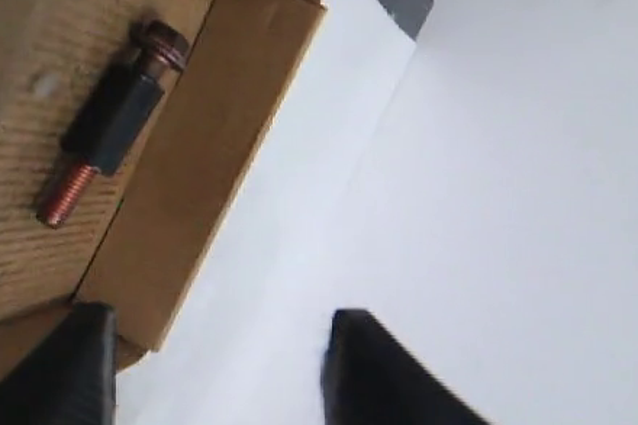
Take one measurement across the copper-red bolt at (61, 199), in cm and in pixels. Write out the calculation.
Physical span ≈ 2.2 cm
Endpoints: (46, 223), (85, 164)
Apparent span = √((85 - 46)² + (223 - 164)²) = 71 px
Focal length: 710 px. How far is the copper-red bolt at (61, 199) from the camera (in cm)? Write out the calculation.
Depth = focal length · physical span / apparent span = 710 · 2.2 / 71 = 22.0 cm
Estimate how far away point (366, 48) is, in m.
0.53
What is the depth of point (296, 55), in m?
0.26
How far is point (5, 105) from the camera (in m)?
0.13
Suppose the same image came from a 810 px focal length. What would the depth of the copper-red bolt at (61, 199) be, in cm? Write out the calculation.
Depth = focal length · physical span / apparent span = 810 · 2.2 / 71 = 25.1 cm
